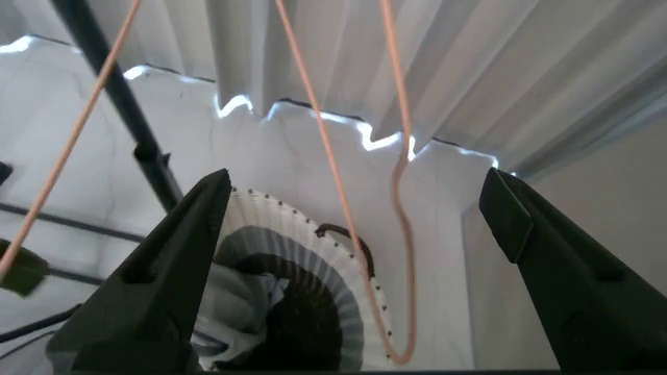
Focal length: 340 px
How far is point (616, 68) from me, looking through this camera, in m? I'd estimate 0.929 meters.
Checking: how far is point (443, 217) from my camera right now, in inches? That's 49.9 inches.
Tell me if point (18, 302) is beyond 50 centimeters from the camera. Yes
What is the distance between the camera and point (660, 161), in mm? Maybe 724 millimeters.
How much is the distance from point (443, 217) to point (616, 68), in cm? Looks like 67.2 centimeters.
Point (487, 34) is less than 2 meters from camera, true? Yes
